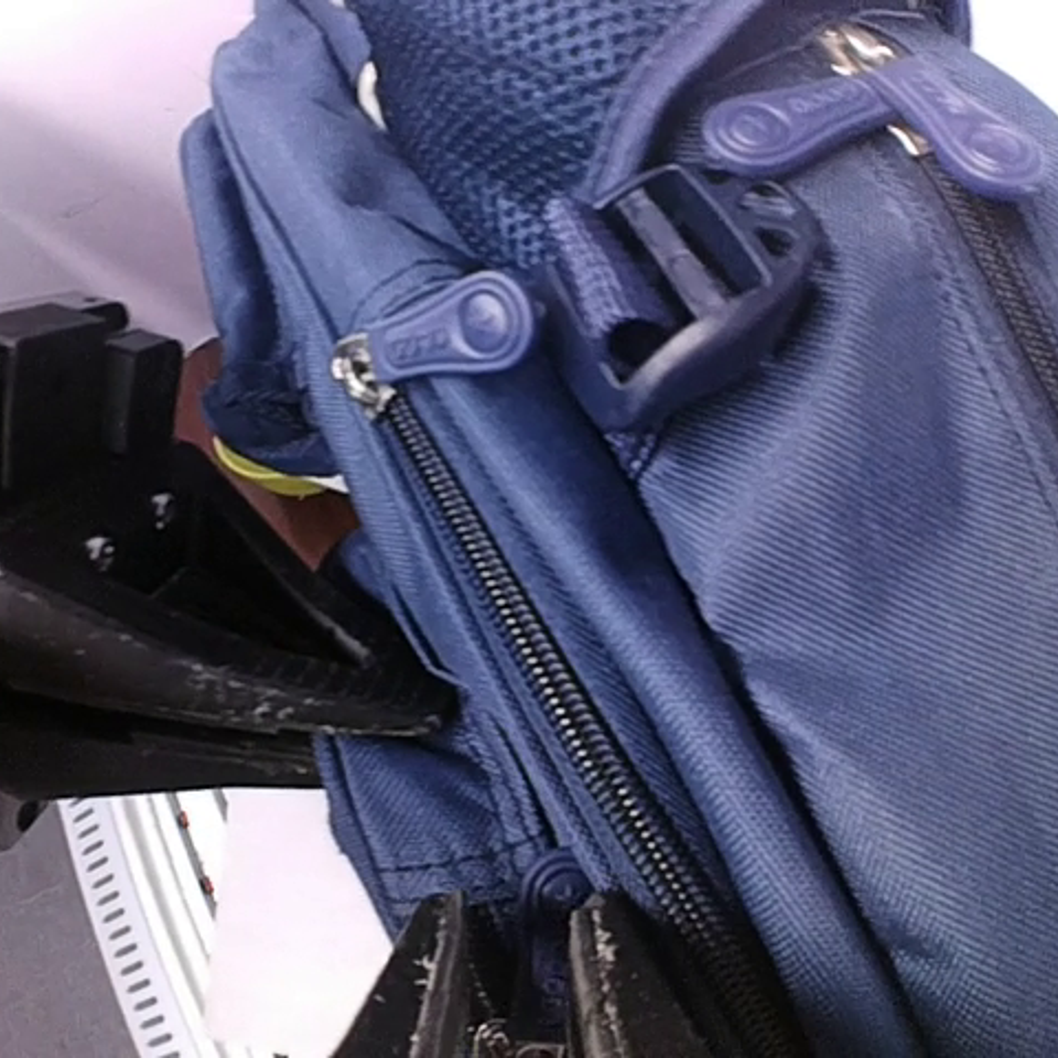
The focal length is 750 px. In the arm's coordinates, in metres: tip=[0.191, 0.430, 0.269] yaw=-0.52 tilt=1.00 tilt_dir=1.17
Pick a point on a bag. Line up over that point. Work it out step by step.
Bag: at (739, 362)
Spot straight below the gripper: (525, 926)
Error right in the picture ≈ 0.037 m
Error up in the picture ≈ 0.063 m
Picture right, in the arm's axes = (cos(yaw), sin(yaw)) = (cos(-0.52), sin(-0.52)) = (0.868, -0.497)
Picture up, in the arm's axes = (-sin(yaw), cos(yaw)) = (0.497, 0.868)
Move = error right * picture right + error up * picture up = 0.037 * (0.868, -0.497) + 0.063 * (0.497, 0.868) = (0.063, 0.036) m
Target = tip + move = (0.191, 0.430) + (0.063, 0.036) = (0.254, 0.466) m
Length of the move = sqrt(0.063^2 + 0.036^2) = 0.073 m
Lined up before the move (within 0.02 m)? 0.073 >= 0.02, so no
